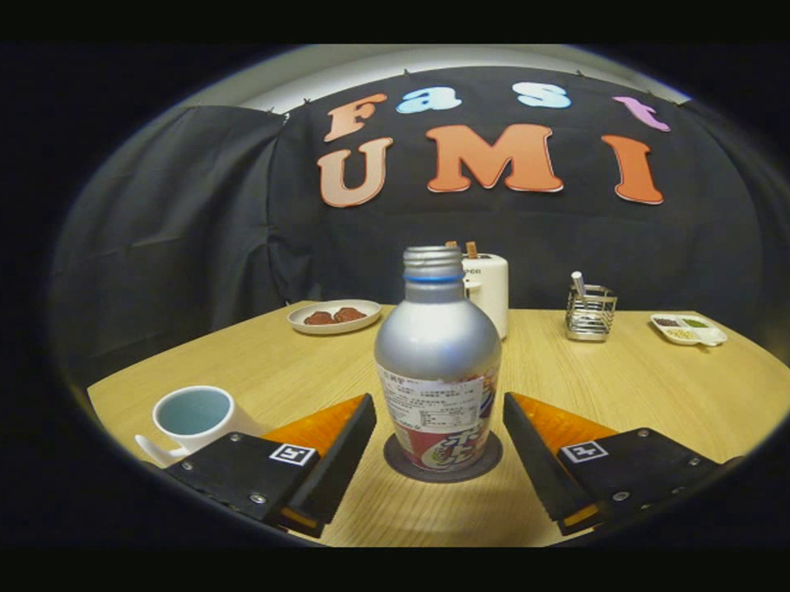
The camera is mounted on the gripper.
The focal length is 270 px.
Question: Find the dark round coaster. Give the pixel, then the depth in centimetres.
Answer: (443, 476), 16 cm

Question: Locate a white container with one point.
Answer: (488, 292)

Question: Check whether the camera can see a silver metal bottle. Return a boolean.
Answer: True

